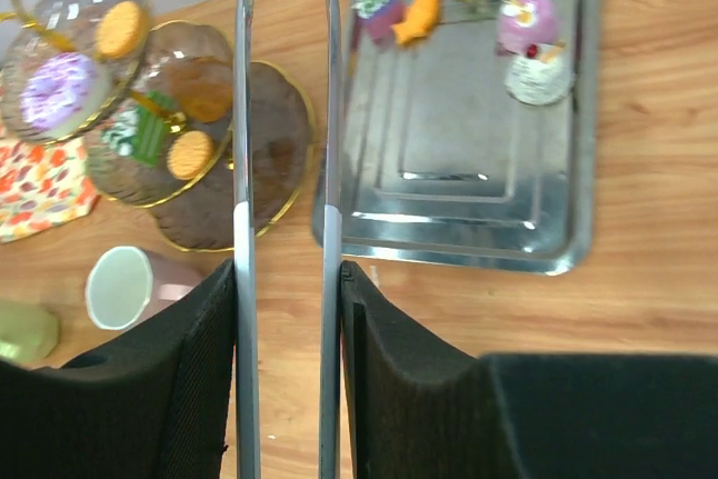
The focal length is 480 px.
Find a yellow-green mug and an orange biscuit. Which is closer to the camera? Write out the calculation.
Yellow-green mug: pixel (12, 329), depth: about 56.2 cm
Orange biscuit: pixel (120, 23), depth: about 36.7 cm
Comparison: 36.7 < 56.2
Closer: orange biscuit
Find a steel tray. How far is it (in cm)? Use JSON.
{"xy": [467, 167], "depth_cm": 46.1}
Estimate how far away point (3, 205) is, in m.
0.730
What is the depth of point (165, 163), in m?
0.470
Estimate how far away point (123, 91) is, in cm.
34.3
